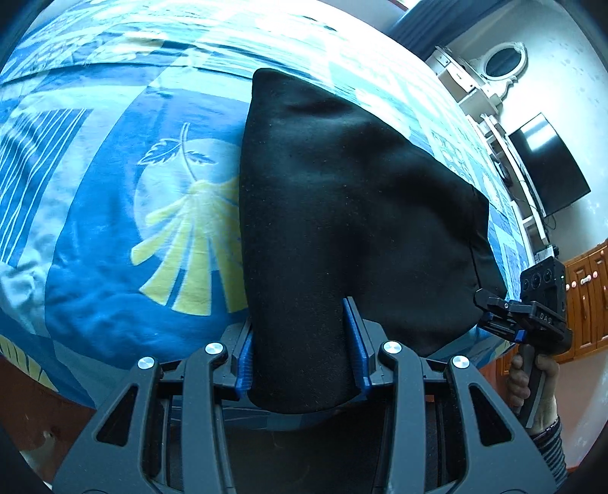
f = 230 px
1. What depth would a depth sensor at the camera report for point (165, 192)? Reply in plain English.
The camera is separated from point (165, 192) by 13.5 cm.
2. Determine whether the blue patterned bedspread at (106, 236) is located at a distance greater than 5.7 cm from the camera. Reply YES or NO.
YES
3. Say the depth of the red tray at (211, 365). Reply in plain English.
I don't see any red tray in this image.
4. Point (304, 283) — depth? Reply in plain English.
Point (304, 283) sits 10.4 cm from the camera.
